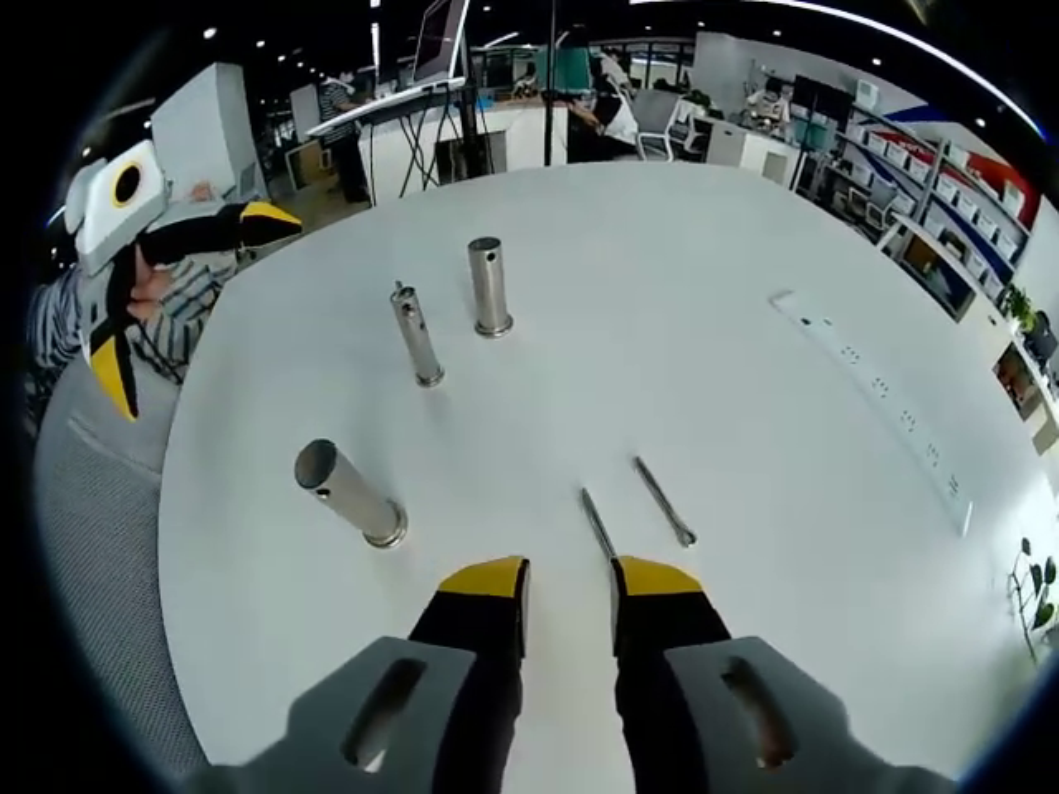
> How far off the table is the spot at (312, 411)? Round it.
approx. 0 cm
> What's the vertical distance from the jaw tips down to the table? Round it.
approx. 2 cm
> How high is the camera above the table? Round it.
approx. 16 cm
